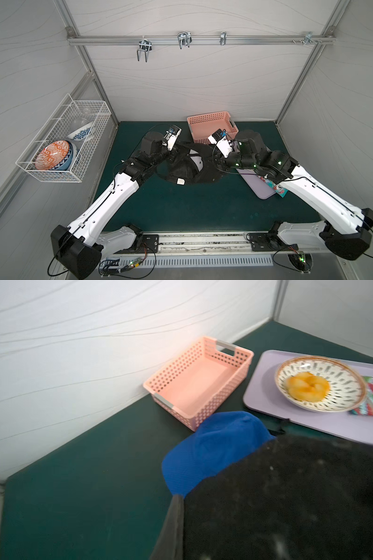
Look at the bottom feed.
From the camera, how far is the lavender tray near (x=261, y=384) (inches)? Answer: 19.3in
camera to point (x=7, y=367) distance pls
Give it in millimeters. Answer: 321mm
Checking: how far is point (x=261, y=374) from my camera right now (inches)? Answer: 20.2in
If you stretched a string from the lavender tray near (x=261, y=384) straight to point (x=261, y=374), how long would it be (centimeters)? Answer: 4.2cm
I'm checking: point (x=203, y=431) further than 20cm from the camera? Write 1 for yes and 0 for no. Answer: 1
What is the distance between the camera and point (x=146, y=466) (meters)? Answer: 0.421m
